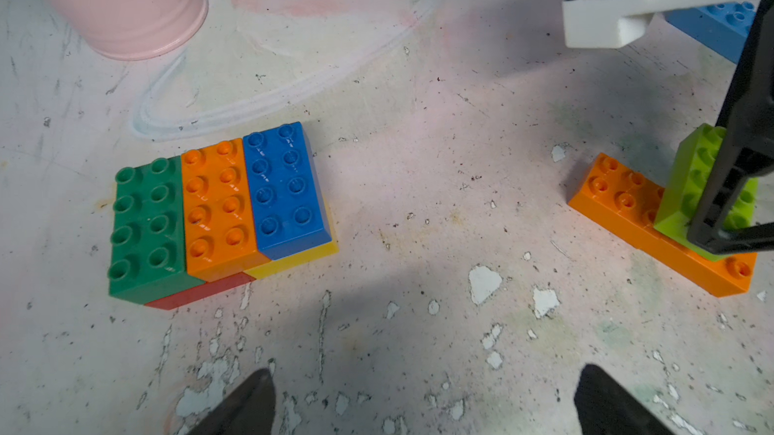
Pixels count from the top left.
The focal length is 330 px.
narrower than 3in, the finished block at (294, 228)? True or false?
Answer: True.
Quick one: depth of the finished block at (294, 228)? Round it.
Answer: 16cm.
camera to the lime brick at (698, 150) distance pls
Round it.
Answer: 17cm.
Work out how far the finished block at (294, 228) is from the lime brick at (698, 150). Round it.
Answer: 21cm.
